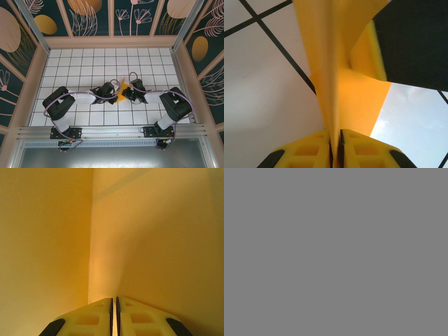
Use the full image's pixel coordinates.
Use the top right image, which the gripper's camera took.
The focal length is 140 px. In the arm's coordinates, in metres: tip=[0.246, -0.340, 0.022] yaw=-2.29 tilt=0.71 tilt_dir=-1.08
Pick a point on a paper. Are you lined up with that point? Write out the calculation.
Paper: pixel (329, 69)
Going straight down, the gripper lands at: (331, 132)
Error right in the image ≈ -0.003 m
Error up in the image ≈ 0.049 m
Image right, in the arm's axes = (cos(yaw), sin(yaw)) = (cos(-2.29), sin(-2.29)) = (-0.659, -0.752)
Image up, in the arm's axes = (-sin(yaw), cos(yaw)) = (0.752, -0.659)
Move = error right × image right + error up × image up = -0.003 × (-0.659, -0.752) + 0.049 × (0.752, -0.659) = (0.039, -0.030) m
Target = tip + move = (0.246, -0.340) + (0.039, -0.030) = (0.285, -0.370) m
Distance to move = √(0.039² + (-0.030)²) = 0.049 m
Lined up (within 0.02 m)? 0.049 ≥ 0.02, so no
